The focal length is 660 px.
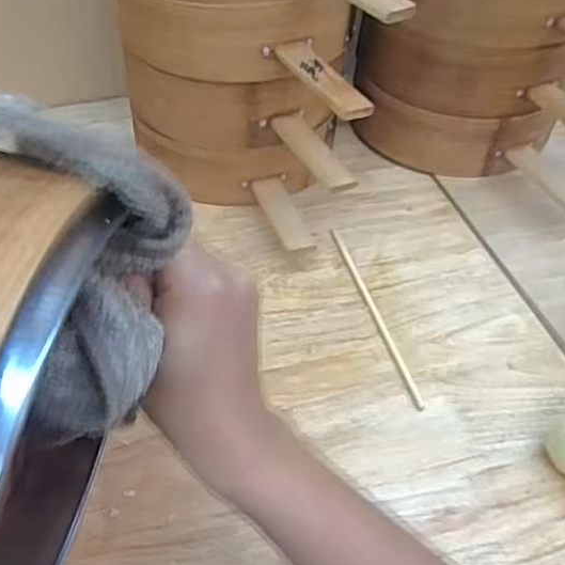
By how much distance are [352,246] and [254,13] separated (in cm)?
20.6

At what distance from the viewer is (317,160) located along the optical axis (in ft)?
1.75

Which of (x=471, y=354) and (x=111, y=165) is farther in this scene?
(x=471, y=354)

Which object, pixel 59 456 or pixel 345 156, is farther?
pixel 345 156

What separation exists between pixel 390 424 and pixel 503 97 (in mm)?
312

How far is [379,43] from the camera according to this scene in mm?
646

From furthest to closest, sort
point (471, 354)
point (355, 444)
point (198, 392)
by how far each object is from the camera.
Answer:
point (471, 354), point (355, 444), point (198, 392)

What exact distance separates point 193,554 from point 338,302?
236mm

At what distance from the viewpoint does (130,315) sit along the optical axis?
0.24 meters

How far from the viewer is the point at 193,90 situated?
55.6 centimetres

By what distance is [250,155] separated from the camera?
23.10 inches

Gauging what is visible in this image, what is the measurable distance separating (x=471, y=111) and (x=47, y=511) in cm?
49.1

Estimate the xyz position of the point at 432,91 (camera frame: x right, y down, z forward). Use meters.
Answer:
(0.128, -0.165, 0.615)

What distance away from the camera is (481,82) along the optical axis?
0.60 m

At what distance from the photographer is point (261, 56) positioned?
0.53 m

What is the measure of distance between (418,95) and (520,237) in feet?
0.51

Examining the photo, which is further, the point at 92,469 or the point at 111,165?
the point at 92,469

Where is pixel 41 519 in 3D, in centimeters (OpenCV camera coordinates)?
(-11.7, 11.5, 30.2)

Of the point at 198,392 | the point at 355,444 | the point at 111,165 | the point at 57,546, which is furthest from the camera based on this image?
the point at 355,444

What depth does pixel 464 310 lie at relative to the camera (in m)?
0.55

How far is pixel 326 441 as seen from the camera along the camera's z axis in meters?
0.46

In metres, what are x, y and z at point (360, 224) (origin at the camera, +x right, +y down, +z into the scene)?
(0.068, -0.050, 0.614)

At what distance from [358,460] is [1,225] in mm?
334
